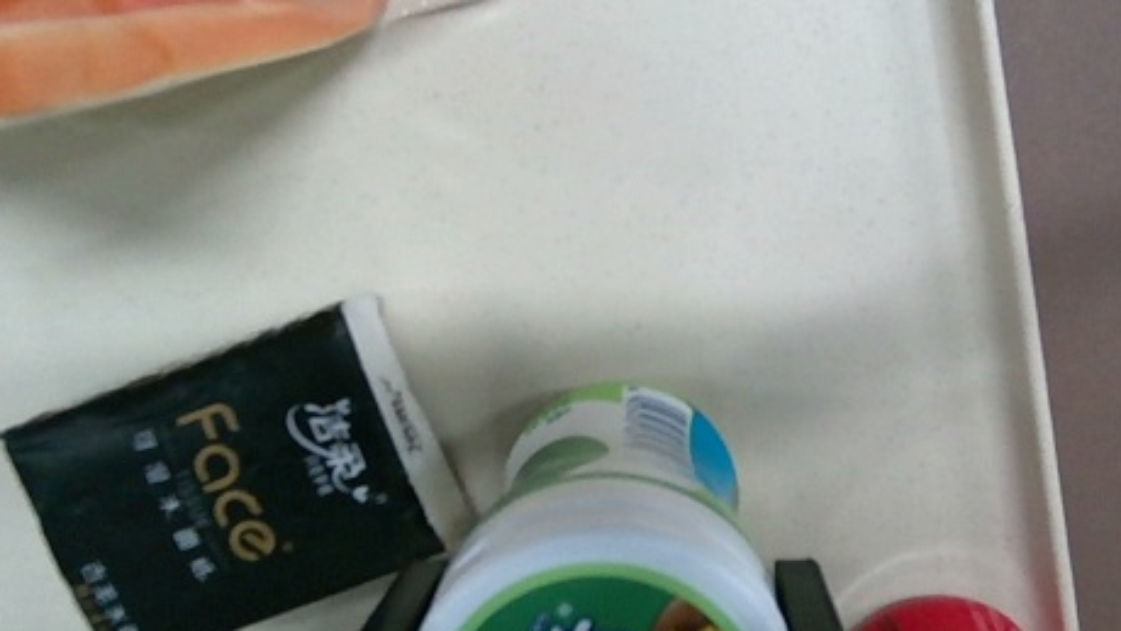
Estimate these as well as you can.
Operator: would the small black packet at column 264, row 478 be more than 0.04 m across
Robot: yes
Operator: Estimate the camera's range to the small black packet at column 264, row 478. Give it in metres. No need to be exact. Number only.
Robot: 0.18
